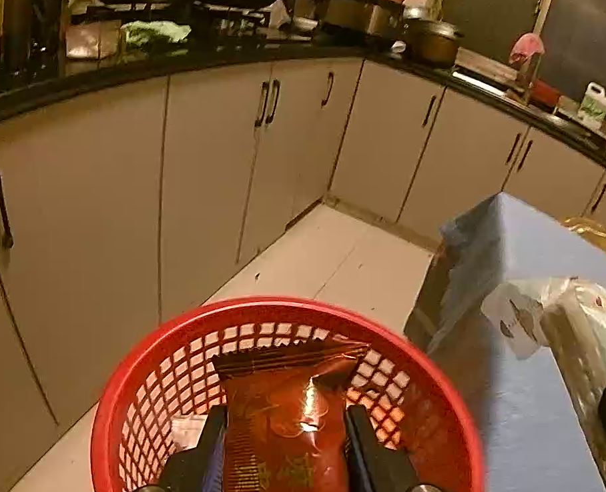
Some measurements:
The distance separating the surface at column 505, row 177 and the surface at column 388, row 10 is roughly 839mm.
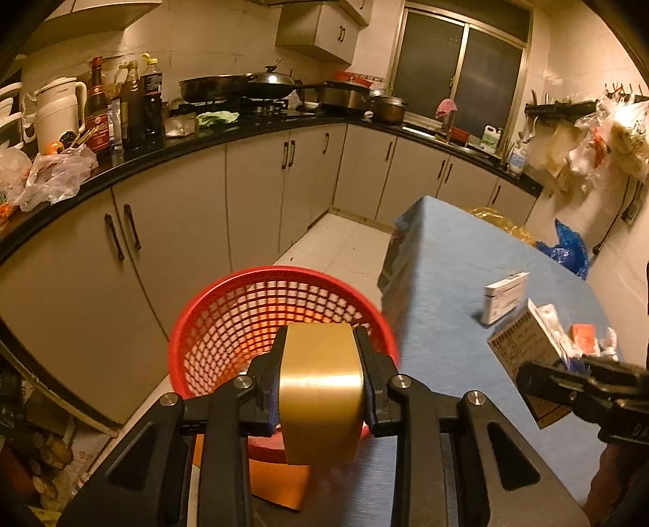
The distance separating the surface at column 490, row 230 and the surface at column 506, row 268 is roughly 173mm.
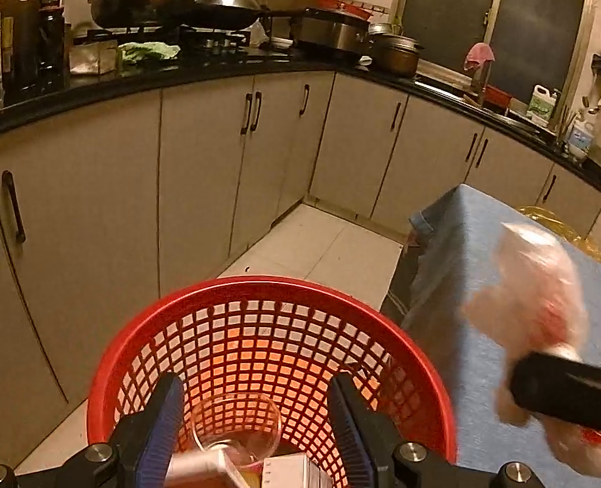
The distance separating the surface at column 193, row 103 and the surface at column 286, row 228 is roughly 1001mm.
